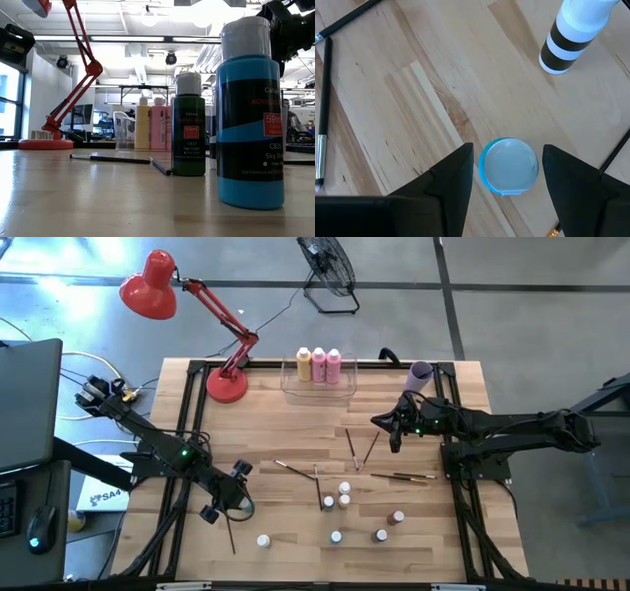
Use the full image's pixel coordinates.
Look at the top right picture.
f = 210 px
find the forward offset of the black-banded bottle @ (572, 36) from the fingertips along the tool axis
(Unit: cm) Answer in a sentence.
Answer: The remaining forward travel before the fingers are even with the black-banded bottle @ (572, 36) is 6.8 cm.
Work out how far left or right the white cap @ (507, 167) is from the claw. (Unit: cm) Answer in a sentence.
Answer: The lateral shift required before the jaws line up with the white cap @ (507, 167) is 0.2 cm left.
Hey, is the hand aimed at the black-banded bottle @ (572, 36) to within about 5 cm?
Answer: nope
